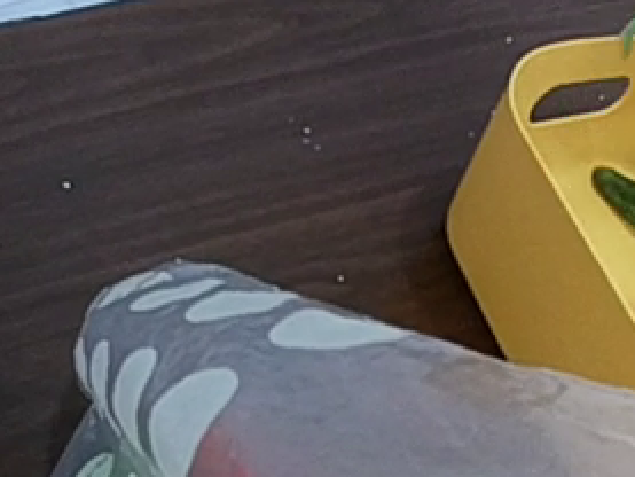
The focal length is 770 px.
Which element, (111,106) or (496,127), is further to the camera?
(111,106)

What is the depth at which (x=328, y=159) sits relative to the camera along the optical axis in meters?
0.449

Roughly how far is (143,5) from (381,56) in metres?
0.161

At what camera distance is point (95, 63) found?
447mm

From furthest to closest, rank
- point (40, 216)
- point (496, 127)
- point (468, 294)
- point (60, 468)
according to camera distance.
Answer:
point (468, 294), point (40, 216), point (496, 127), point (60, 468)

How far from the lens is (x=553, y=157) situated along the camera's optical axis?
1.551ft

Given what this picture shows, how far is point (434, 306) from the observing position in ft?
1.347

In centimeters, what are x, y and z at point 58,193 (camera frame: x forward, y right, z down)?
(39.2, -13.6, -2.6)

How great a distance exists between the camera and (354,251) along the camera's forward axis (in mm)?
417

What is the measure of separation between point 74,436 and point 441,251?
0.735 feet

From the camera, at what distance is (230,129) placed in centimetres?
44.3

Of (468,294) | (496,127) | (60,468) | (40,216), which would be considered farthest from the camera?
(468,294)

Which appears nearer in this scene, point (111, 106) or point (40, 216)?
point (40, 216)

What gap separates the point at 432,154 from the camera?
472 mm

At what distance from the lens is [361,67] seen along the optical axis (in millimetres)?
498

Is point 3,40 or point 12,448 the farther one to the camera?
point 3,40

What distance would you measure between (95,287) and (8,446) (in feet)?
0.292

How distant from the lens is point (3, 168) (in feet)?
1.290

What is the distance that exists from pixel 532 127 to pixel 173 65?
21.6 cm

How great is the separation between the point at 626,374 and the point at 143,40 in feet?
1.119

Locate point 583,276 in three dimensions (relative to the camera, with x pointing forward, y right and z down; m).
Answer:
(0.314, 0.113, 0.014)

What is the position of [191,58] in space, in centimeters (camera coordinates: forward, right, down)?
(46.7, -7.8, -11.2)

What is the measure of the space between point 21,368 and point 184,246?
104 millimetres
